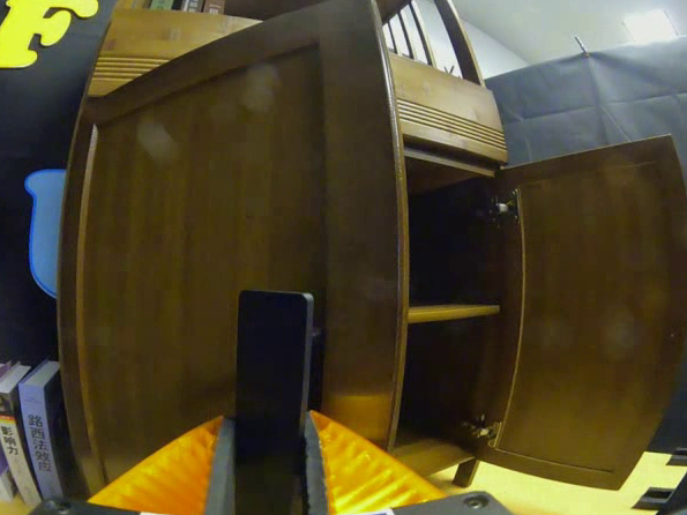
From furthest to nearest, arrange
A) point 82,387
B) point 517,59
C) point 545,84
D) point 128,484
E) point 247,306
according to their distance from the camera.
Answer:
point 517,59 → point 545,84 → point 82,387 → point 247,306 → point 128,484

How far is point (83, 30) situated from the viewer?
0.583 meters

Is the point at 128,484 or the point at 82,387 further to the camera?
the point at 82,387

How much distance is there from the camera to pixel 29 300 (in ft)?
1.715

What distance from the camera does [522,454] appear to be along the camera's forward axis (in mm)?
462

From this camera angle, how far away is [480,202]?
1.853 feet

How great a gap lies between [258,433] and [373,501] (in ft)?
0.179

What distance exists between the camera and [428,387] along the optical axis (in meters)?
0.662

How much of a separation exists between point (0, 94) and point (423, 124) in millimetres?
861

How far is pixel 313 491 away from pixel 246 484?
0.048 m

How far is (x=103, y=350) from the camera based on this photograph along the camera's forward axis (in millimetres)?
237

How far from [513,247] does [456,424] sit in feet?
1.169

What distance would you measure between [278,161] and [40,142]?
2.386ft

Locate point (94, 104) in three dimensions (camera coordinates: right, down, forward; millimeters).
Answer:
(-225, -166, 259)

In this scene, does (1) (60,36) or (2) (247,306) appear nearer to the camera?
(2) (247,306)

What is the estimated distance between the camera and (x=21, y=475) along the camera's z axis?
0.882ft

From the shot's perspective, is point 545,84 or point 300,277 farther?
point 545,84

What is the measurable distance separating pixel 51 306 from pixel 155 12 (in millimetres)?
633

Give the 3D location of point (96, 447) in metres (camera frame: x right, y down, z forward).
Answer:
(-0.220, 0.213, 0.249)

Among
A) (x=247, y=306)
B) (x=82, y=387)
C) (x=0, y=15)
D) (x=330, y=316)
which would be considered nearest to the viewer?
(x=247, y=306)

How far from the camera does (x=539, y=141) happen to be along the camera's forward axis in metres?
1.189

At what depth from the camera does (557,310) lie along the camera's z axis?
0.451 m

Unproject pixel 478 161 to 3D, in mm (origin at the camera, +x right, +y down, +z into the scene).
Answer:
(208, -157, 511)
